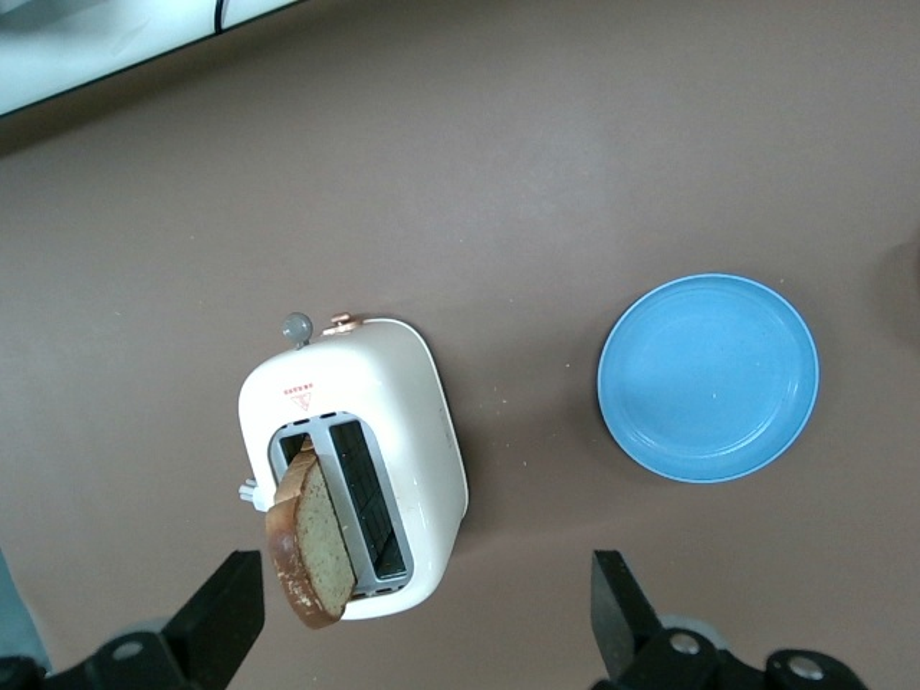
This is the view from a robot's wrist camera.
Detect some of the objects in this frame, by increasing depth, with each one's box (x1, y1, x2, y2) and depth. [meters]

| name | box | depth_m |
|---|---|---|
| bread slice | [266, 437, 356, 628] | 0.371 |
| white toaster | [239, 315, 469, 620] | 0.412 |
| blue plate | [598, 275, 819, 483] | 0.533 |

